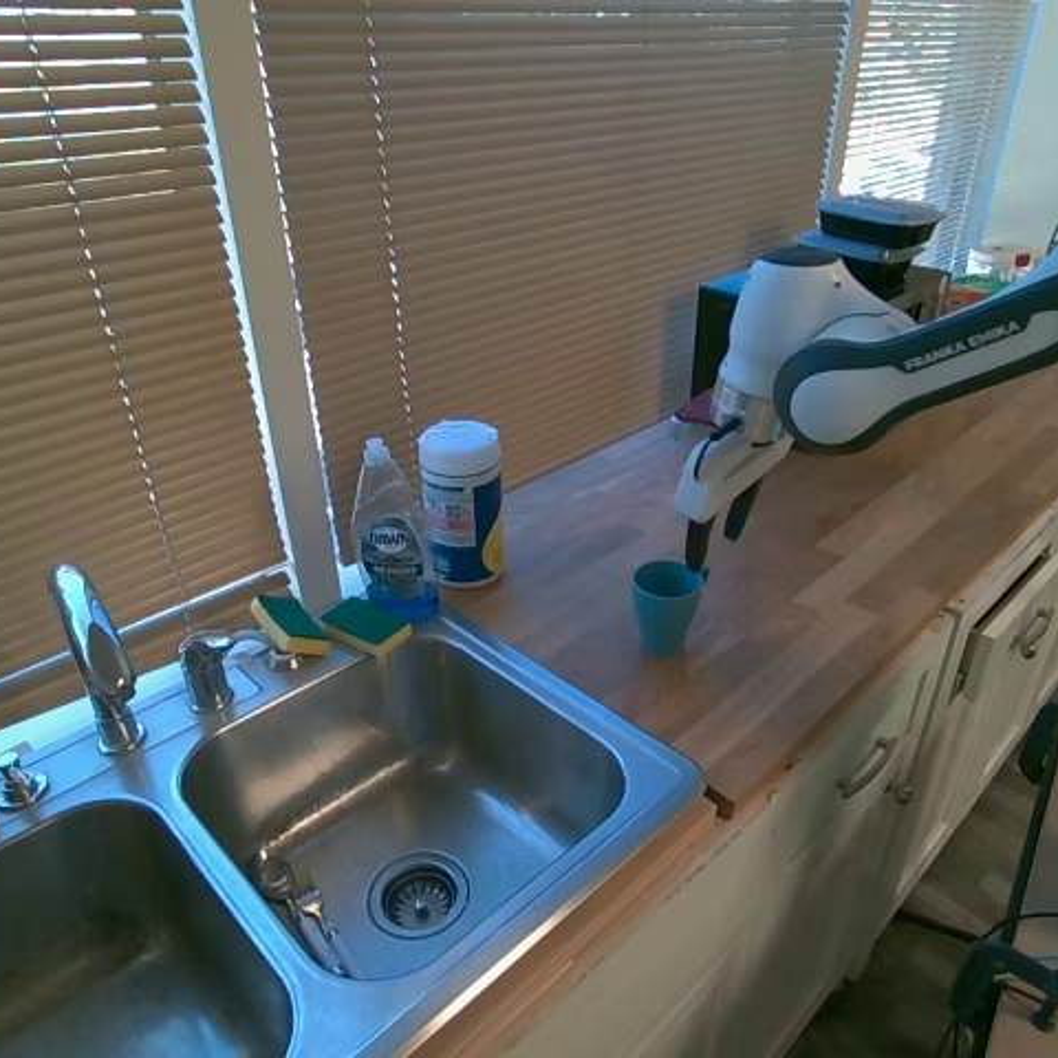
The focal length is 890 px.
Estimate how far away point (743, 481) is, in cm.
93.0
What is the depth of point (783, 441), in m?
0.972
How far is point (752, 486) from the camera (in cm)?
99.0
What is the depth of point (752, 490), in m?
0.993
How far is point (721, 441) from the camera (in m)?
0.866
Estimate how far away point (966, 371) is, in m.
0.675
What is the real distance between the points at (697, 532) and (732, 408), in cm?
14.4
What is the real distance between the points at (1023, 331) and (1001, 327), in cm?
1.5
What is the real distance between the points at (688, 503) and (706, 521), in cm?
5.5
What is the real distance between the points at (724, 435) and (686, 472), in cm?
5.1
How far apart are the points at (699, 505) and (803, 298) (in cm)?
21.4
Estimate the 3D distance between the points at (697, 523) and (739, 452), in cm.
9.6
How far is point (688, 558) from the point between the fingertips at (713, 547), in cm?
5.1
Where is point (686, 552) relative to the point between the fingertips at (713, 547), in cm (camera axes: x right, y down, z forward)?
-3.7, 0.4, -4.0
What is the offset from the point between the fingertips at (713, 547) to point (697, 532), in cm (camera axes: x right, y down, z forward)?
-3.1, -1.8, -7.0
